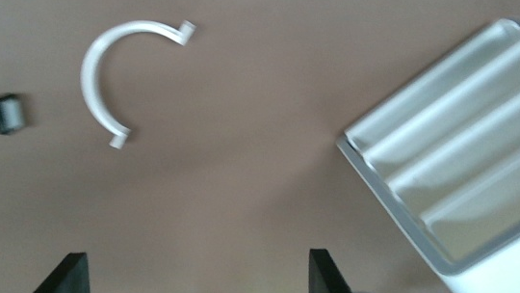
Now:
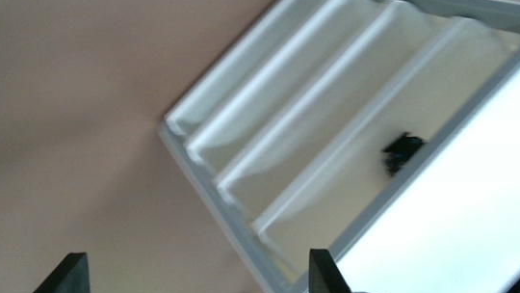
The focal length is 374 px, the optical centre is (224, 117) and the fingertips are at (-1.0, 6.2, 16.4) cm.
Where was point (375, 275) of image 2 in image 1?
out of view
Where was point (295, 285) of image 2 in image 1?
[456, 262]
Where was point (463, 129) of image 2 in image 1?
out of view
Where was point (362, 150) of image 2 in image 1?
out of view
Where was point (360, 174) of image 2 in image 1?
out of view
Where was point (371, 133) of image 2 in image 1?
out of view
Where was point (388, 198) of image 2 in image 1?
out of view
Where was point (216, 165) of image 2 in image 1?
[383, 174]
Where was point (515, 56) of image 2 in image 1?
out of view
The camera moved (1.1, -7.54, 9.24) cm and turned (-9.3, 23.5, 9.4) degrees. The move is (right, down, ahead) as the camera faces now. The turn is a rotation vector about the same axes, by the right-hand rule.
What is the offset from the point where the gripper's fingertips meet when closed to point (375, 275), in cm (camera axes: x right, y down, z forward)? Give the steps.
In image 1: out of view, so can't triangulate
Estimated depth ≈ 27.2 cm
Right of the camera ≈ 11.1 cm
Down from the camera ≈ 11.6 cm
Offset = (right, down, depth) - fingertips = (11.1, 11.6, 27.2) - (-1.0, 6.2, 16.4) = (12.1, 5.4, 10.8) cm
Between the fingers? no
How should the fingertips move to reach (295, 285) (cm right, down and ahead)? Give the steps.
In image 1: (456, 262)
Lens distortion: small
Without the rotation = (456, 262) rotated by (9.3, -23.5, -9.4) degrees = (286, 159)
Parallax in y = 159 - 285 = -126 px
Pixels from centre = 159 - 117 = 42 px
Depth = (focal length · move down - pixels from centre · move ahead) / parallax = (374 · (-7.54) - 42 · 9.24) / (-126) = (-2819.96 - 388.08) / (-126) = -3208.04 / (-126) = 25.5 cm
Right of the camera ≈ 4.9 cm
Down from the camera ≈ 11.6 cm
Offset = (right, down, depth) - fingertips = (4.9, 11.6, 25.5) - (-1.0, 6.2, 16.4) = (5.9, 5.4, 9.1) cm
Between the fingers? no
